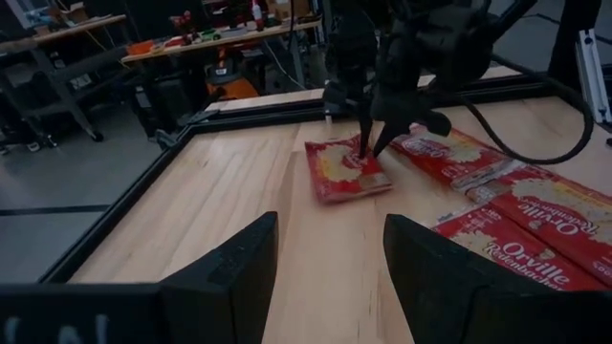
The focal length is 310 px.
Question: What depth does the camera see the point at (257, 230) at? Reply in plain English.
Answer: I'd estimate 8.8 centimetres.

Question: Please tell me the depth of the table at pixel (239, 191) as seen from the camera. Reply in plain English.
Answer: Estimated at 48.3 centimetres.

